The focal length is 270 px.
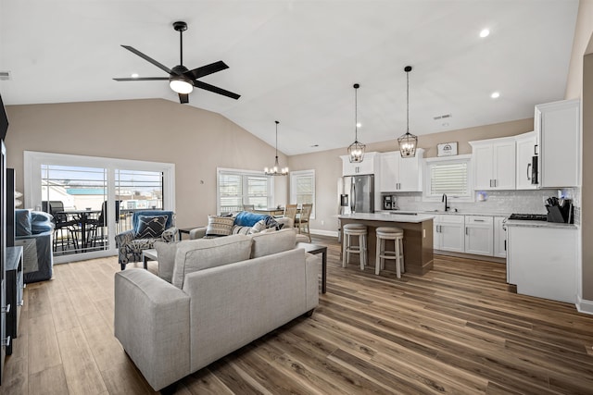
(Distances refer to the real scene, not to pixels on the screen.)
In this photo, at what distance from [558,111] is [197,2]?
408cm

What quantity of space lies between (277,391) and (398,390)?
2.53 ft

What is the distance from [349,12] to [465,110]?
3.34 metres

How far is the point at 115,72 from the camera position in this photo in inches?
159

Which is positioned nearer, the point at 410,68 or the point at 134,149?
the point at 410,68

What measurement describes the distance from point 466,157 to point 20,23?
6.90m

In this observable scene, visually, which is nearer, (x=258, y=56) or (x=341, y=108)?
(x=258, y=56)

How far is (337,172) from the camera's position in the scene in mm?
8086

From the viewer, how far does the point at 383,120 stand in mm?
6105

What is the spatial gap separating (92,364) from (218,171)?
5.67m

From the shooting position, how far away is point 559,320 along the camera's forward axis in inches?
106

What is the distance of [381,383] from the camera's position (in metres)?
1.80

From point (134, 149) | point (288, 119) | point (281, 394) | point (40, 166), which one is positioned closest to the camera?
point (281, 394)

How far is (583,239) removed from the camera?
2811mm

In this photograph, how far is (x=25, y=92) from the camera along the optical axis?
4.08m

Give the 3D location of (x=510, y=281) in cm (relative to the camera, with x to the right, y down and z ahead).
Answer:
(274, 108, 348)

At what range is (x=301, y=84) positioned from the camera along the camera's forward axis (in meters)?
5.30

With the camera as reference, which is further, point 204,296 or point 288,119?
point 288,119

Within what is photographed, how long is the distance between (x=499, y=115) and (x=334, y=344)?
17.6ft

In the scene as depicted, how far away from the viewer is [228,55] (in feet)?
13.7

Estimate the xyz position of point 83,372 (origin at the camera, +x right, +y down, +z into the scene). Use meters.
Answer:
(-1.51, 1.24, 1.93)

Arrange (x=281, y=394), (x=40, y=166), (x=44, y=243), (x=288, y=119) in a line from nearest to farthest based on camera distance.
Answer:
(x=281, y=394) < (x=44, y=243) < (x=40, y=166) < (x=288, y=119)

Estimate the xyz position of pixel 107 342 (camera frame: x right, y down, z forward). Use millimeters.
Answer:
(-1604, 1237, 2318)
